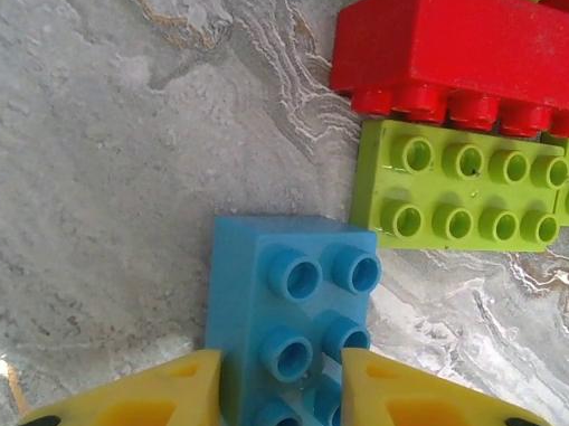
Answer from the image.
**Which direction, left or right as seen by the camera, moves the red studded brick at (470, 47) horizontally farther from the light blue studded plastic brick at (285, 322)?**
right

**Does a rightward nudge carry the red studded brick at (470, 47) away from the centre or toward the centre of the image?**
away from the centre

